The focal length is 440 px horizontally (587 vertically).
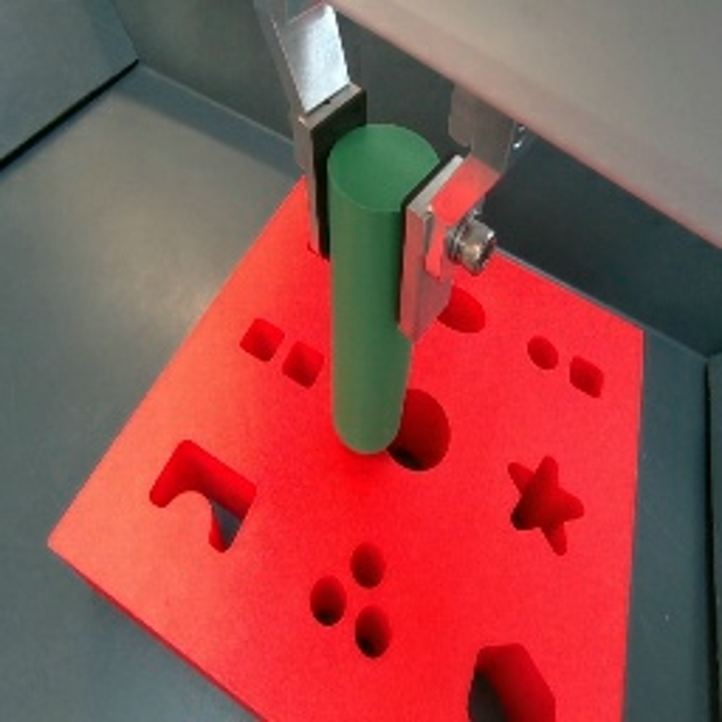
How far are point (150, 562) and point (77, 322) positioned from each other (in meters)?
0.167

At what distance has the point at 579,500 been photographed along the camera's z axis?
20.8cm

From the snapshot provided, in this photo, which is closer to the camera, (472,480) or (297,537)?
(297,537)

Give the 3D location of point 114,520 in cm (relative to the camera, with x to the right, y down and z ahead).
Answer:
(-10.0, 5.0, 18.2)

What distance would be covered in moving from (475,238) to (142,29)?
0.426 meters

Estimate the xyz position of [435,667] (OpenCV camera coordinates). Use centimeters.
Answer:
(3.2, 8.9, 17.0)

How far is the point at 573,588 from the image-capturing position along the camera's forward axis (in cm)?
18.9

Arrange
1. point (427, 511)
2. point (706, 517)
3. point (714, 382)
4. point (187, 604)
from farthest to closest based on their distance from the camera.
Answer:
1. point (714, 382)
2. point (706, 517)
3. point (427, 511)
4. point (187, 604)

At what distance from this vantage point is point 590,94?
6.6 centimetres

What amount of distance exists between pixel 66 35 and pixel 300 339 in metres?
0.332

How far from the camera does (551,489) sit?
217 mm

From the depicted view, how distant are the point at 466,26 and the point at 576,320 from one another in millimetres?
221

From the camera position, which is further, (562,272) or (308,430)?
(562,272)

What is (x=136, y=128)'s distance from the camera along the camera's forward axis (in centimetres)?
38.2

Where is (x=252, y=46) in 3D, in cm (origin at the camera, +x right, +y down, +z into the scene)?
(-8.2, -19.3, 35.7)

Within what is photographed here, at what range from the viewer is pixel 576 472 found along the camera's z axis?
215 millimetres

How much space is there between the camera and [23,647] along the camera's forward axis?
0.202m

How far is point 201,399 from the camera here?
0.697 feet

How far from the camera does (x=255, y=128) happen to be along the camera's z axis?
0.396 meters

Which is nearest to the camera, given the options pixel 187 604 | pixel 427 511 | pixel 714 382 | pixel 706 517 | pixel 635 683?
pixel 187 604

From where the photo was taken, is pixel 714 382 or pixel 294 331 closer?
pixel 294 331

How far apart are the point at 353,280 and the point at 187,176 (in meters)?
0.282

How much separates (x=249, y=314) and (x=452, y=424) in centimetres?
11.6
